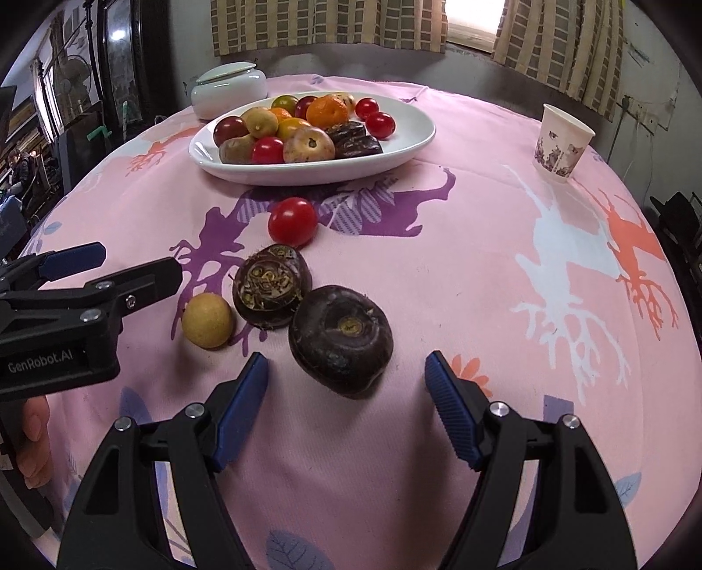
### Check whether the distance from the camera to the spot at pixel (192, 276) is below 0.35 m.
yes

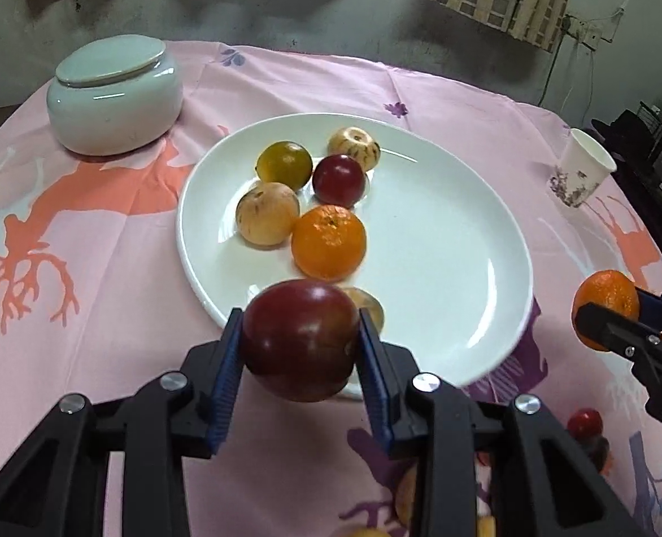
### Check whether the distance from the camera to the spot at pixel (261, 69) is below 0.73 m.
yes

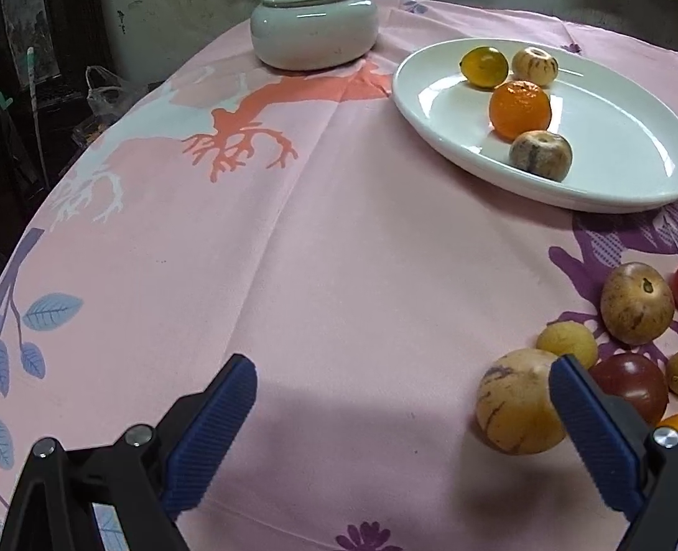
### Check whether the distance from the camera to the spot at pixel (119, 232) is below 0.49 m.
yes

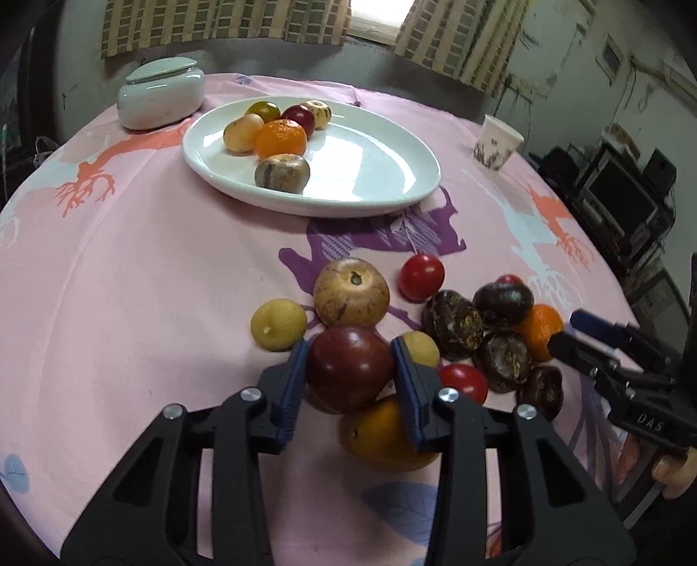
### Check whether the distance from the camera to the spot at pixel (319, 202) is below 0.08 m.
no

